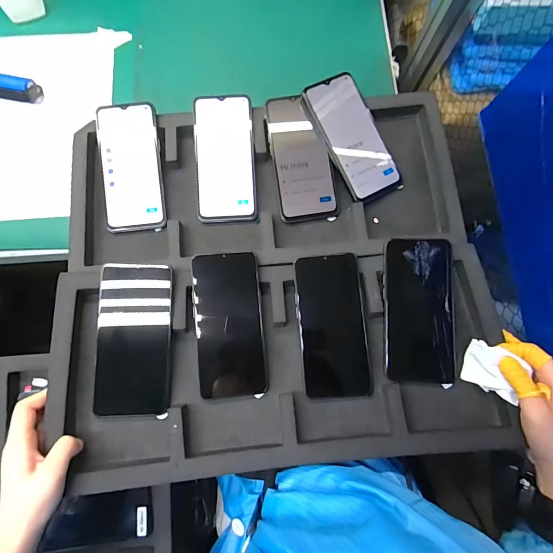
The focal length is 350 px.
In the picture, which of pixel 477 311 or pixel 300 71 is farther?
pixel 300 71

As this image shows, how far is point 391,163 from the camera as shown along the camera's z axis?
1.518ft

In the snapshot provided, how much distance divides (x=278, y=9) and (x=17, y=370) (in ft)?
2.14

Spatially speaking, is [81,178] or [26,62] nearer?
[81,178]

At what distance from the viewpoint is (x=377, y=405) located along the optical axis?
1.281 feet

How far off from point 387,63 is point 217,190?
32.9cm

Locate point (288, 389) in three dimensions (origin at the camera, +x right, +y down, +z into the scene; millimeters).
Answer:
(14, 128, 397)

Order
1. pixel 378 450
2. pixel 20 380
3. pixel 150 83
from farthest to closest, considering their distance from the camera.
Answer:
pixel 150 83 > pixel 20 380 > pixel 378 450

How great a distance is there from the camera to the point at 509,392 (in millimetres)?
353

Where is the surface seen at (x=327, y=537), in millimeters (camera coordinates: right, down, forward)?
(37, 188, 253)

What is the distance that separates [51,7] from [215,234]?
473 mm

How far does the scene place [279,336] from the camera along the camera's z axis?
0.42m

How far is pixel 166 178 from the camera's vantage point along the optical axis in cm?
47.3

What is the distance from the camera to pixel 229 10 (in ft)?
1.81

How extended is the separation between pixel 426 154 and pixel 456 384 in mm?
299

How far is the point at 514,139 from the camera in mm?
405

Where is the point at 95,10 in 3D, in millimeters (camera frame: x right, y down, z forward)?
(-286, -420, 555)

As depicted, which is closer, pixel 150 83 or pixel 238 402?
pixel 238 402

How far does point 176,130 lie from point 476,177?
0.47 m

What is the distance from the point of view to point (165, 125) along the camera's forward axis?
18.26 inches

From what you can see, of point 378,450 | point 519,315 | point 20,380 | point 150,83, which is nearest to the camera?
point 378,450

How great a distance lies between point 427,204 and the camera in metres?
0.46

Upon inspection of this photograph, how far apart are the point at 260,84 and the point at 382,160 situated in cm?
22.9
